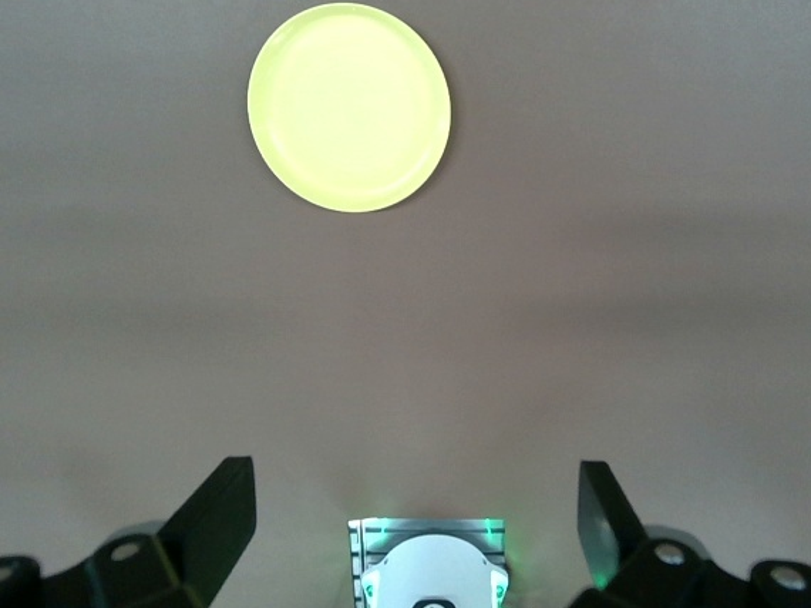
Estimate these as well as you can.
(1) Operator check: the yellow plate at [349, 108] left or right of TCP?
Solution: left
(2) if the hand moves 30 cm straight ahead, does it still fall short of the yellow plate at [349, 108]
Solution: yes
